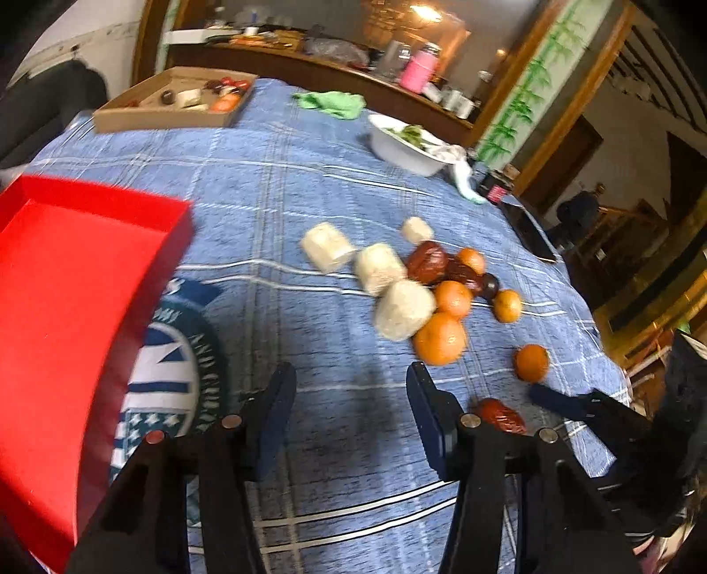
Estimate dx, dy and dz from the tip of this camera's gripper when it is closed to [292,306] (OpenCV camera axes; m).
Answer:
(-0.037, -0.029, 0.037)

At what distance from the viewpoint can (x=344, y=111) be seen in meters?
0.453

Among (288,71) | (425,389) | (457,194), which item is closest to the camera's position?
(425,389)

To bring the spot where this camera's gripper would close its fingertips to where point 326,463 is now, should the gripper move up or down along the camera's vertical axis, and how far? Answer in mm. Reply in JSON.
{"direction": "down", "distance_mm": 48}

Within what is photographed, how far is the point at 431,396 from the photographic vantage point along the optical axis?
9.1cm

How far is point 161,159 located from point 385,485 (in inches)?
13.32

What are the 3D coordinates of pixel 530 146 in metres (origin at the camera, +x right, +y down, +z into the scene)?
(0.653, -0.554, 0.727)

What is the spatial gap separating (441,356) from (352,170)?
0.235 meters

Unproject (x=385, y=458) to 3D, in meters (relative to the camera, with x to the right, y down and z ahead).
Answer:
(0.018, 0.088, 0.129)

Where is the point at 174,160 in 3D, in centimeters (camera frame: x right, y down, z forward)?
(-18.5, -14.2, 21.1)

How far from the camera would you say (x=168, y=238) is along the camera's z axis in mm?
127

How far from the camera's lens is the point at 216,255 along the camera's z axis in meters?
0.168

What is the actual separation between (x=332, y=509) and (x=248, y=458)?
0.074m

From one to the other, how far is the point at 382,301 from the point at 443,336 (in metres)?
0.046

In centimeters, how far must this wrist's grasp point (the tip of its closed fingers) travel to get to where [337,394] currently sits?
2.5

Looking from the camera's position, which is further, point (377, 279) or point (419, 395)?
point (377, 279)

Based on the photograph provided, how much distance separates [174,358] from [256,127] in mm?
330

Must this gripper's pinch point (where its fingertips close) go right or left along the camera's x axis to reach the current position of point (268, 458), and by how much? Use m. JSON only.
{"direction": "left", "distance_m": 0.025}

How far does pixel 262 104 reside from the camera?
374 mm

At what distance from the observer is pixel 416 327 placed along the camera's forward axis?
0.172 meters

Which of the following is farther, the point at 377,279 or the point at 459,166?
the point at 459,166

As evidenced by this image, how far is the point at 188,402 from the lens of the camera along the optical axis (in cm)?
10.9

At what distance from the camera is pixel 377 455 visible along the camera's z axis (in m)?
0.129

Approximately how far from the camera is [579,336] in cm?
28.9

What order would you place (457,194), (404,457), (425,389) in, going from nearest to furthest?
(425,389) → (404,457) → (457,194)

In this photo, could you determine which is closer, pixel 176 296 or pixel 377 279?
pixel 176 296

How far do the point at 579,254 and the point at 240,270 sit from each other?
3.462 m
